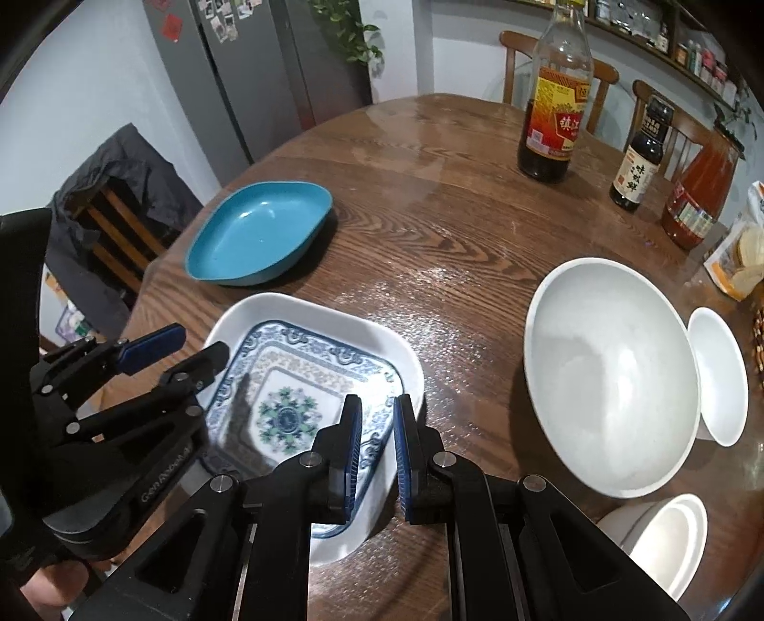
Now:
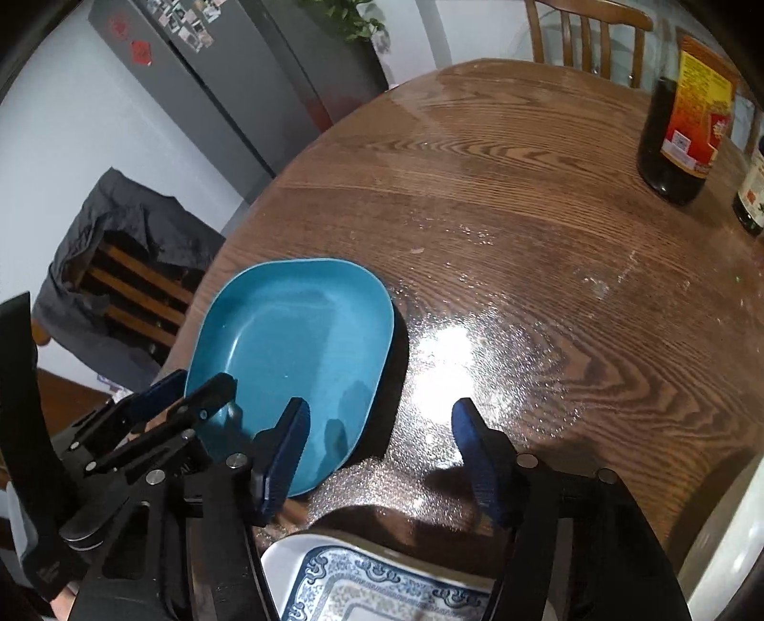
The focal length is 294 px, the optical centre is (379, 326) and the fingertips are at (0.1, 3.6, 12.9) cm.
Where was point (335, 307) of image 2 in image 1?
[297, 208]
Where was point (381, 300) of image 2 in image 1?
[327, 201]
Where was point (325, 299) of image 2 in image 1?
[292, 204]
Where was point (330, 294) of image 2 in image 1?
[295, 202]
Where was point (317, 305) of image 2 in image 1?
[286, 208]
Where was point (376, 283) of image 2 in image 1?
[327, 194]
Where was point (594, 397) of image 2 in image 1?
[443, 254]
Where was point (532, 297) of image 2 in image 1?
[416, 212]
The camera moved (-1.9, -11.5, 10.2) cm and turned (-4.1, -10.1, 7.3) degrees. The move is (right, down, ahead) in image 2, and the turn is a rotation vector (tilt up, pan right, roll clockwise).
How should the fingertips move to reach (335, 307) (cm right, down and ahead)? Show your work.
In image 1: (297, 208)
Lens distortion: too large to triangulate
Depth ≈ 16.5 cm
Right of the camera = (x − centre x) × depth / focal length = (335 − 379) × 16.5 / 294 = -2.5 cm
Down from the camera = (y − centre y) × depth / focal length = (307 − 326) × 16.5 / 294 = -1.1 cm
Offset = (right, down, depth) − fingertips = (-2.5, -1.1, 16.5) − (0.1, 3.6, 12.9) = (-2.6, -4.7, 3.6) cm
Between the fingers? no
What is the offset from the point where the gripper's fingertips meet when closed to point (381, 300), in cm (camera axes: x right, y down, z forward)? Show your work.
In image 1: (327, 201)
Lens distortion: too large to triangulate
Depth ≈ 14.3 cm
Right of the camera = (x − centre x) × depth / focal length = (381 − 379) × 14.3 / 294 = 0.1 cm
Down from the camera = (y − centre y) × depth / focal length = (300 − 326) × 14.3 / 294 = -1.3 cm
Offset = (right, down, depth) − fingertips = (0.1, -1.3, 14.3) − (0.1, 3.6, 12.9) = (0.0, -4.9, 1.4) cm
Between the fingers? no
